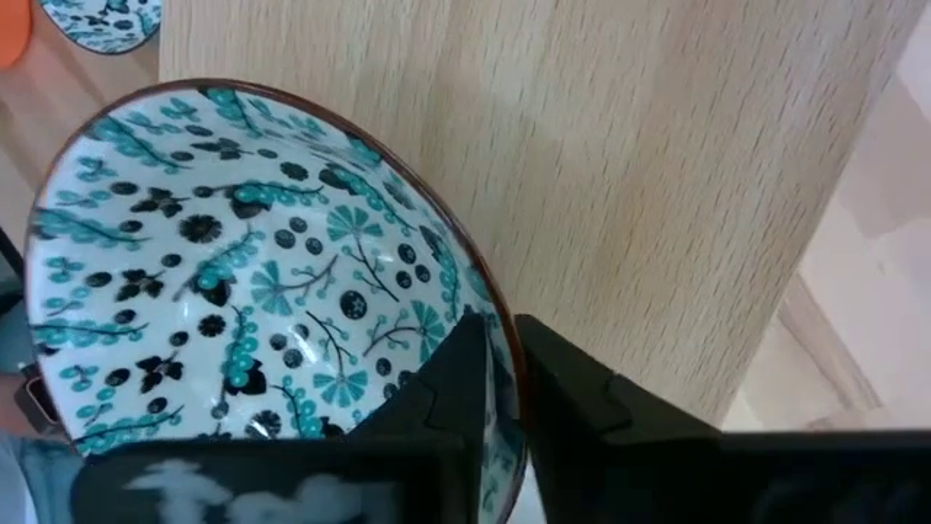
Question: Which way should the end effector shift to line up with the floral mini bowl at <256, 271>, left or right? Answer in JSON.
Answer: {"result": "left"}

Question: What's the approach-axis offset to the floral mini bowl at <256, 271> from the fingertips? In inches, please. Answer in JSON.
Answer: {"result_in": 1.9}

